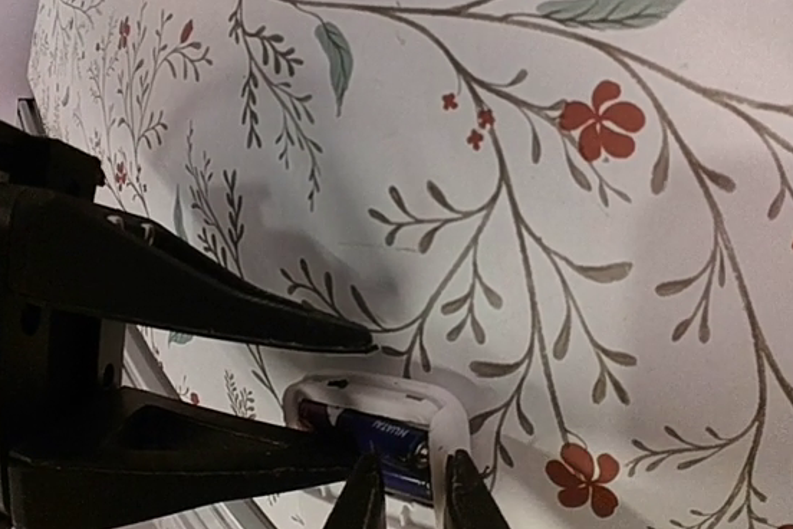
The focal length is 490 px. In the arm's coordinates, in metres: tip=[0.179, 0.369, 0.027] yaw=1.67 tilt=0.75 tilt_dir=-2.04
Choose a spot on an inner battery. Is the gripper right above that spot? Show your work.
Inner battery: pixel (398, 443)
Spot straight below the gripper: (451, 442)
Offset right in the picture ~ -0.007 m
Offset up in the picture ~ 0.003 m
Picture right, in the arm's axes = (cos(yaw), sin(yaw)) = (cos(1.67), sin(1.67)) = (-0.099, 0.995)
Picture up, in the arm's axes = (-sin(yaw), cos(yaw)) = (-0.995, -0.099)
Move = offset right * picture right + offset up * picture up = -0.007 * (-0.099, 0.995) + 0.003 * (-0.995, -0.099) = (-0.002, -0.007) m
Target = tip + move = (0.179, 0.369) + (-0.002, -0.007) = (0.177, 0.362) m
Length of the move = sqrt((-0.002)**2 + (-0.007)**2) = 0.007 m
Lined up (within 0.02 m)? 0.007 < 0.02, so yes
